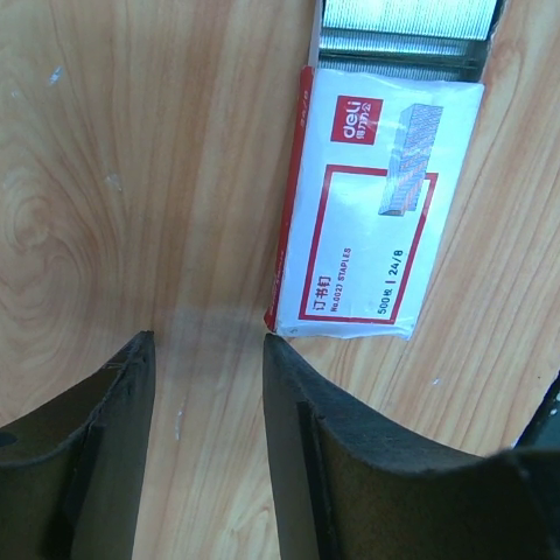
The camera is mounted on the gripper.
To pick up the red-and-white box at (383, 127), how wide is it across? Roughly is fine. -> 4 cm
